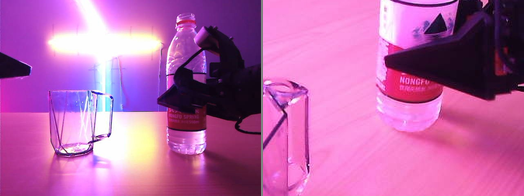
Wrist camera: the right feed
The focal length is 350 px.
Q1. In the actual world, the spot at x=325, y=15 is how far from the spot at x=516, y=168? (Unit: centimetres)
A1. Roughly 39.7 cm in a straight line.

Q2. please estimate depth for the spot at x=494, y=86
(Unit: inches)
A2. The depth is 10.8 in.

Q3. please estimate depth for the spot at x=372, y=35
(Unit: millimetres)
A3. It's about 524 mm away.

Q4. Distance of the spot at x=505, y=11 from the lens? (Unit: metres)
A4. About 0.271 m.

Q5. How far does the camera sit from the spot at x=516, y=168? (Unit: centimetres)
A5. 31.3 cm from the camera.

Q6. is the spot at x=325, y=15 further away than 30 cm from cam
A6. Yes

